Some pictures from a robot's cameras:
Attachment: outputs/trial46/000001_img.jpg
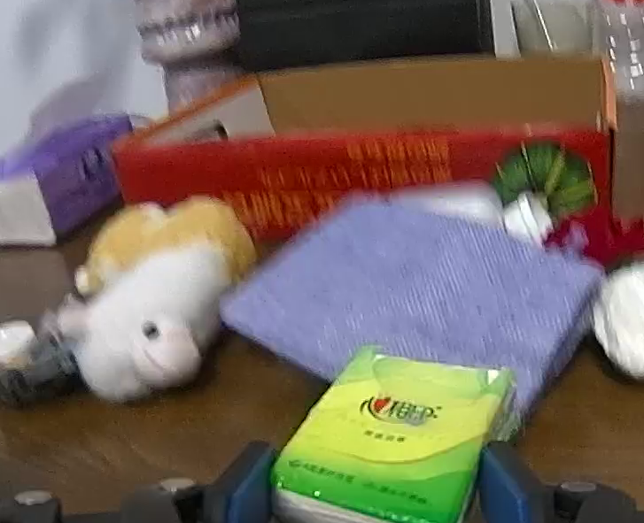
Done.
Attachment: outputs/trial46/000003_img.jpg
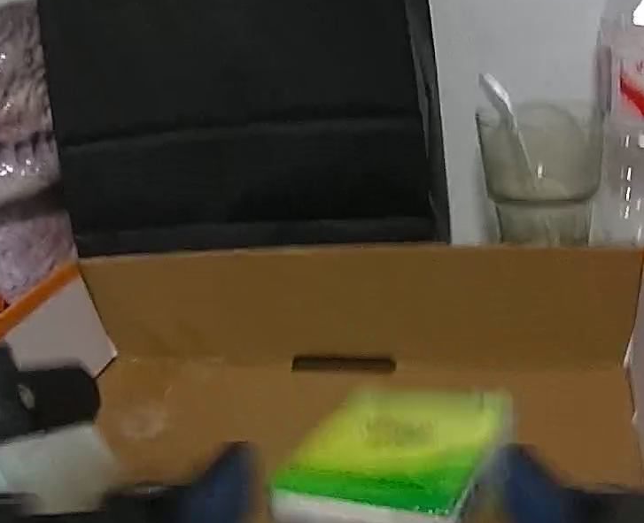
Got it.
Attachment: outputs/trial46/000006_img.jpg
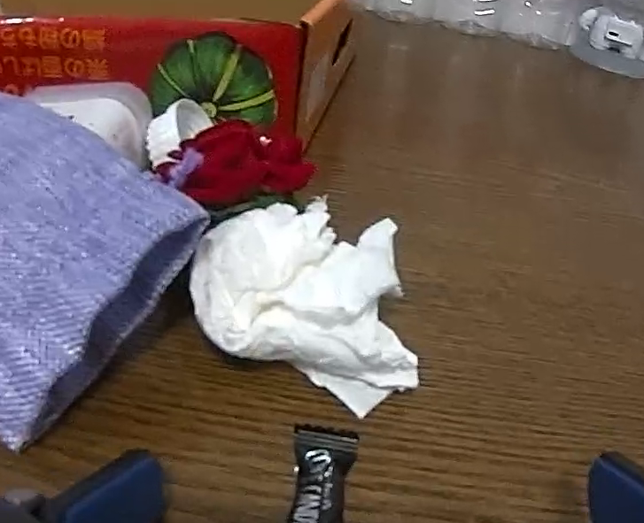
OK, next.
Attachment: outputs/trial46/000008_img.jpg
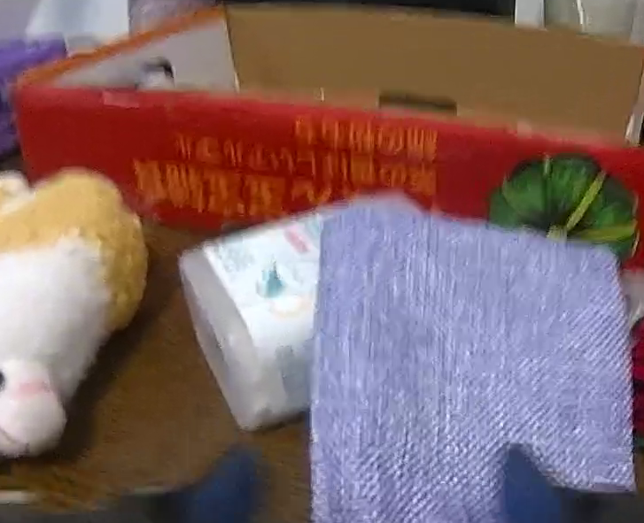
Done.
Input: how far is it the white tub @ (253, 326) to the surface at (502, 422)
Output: Just about 75 millimetres.
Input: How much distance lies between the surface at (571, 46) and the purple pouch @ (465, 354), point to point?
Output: 332 millimetres or so.
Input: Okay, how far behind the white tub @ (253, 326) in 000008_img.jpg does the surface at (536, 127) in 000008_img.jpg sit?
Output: The surface at (536, 127) in 000008_img.jpg is farther by 259 millimetres.
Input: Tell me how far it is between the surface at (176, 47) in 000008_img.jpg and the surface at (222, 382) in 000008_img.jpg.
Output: Close to 325 millimetres.
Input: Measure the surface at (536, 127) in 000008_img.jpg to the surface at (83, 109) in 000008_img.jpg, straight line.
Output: I get 302 millimetres.
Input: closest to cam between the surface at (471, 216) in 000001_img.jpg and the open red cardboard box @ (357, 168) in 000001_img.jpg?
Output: The surface at (471, 216) in 000001_img.jpg is nearer.
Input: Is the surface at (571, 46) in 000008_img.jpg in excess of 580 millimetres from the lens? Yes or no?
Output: no
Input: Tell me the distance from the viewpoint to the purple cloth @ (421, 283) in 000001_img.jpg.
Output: Looks like 262 millimetres.
